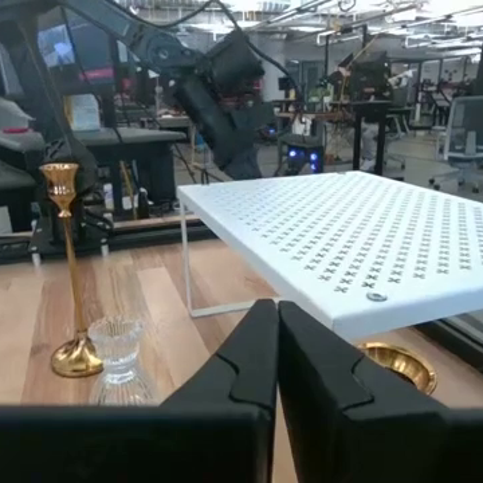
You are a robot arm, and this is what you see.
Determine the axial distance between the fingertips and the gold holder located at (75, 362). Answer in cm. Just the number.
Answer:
25.0
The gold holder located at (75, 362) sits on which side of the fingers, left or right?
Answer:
left
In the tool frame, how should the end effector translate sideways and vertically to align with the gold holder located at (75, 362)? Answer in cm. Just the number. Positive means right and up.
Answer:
(-16.3, -19.4)
